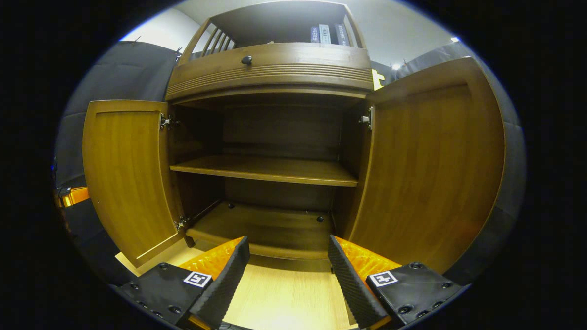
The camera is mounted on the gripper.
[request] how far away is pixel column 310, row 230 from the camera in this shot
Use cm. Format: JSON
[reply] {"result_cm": 54.8}
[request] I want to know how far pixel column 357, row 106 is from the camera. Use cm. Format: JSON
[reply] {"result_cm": 36.7}
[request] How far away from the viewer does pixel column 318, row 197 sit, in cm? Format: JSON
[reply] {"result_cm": 68.8}
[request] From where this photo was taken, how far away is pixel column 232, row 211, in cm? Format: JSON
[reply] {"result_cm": 64.3}
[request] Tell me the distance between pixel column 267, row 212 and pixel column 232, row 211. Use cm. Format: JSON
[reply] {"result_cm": 15.7}
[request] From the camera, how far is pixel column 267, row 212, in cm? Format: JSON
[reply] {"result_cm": 66.6}
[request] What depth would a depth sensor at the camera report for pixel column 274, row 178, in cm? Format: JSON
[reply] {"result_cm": 34.2}
